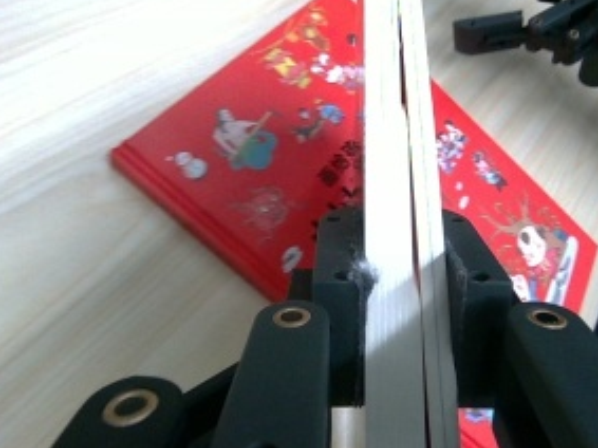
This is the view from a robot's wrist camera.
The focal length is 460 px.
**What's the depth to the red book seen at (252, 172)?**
21.4 centimeters

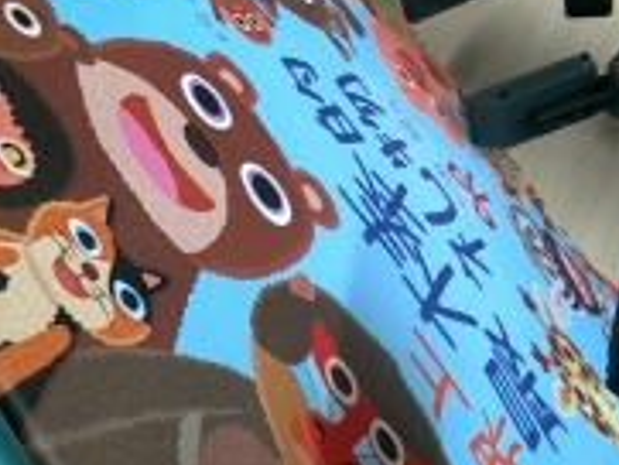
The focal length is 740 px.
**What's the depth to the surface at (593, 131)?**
36.5 centimeters

